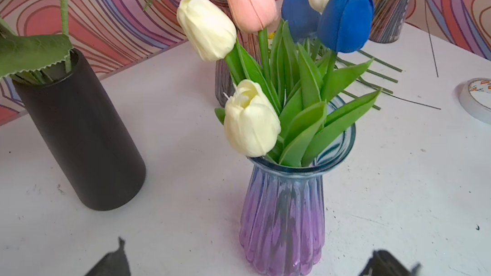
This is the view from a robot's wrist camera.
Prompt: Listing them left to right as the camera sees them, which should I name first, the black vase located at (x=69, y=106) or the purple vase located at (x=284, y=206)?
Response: the black vase

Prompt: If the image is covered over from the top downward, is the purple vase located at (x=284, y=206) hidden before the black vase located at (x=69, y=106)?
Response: no

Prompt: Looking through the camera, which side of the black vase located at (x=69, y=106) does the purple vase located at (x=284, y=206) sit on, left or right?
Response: right

